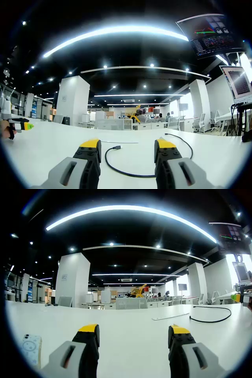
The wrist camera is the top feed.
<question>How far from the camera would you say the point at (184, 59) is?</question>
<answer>2.283 m.</answer>
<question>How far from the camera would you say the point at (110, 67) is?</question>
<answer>2.783 m.</answer>
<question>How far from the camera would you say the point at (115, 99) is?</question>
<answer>5.707 m.</answer>
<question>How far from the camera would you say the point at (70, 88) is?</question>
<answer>2.673 m.</answer>
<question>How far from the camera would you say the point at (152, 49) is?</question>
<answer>2.152 m.</answer>
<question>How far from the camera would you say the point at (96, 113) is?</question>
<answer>2.490 m.</answer>
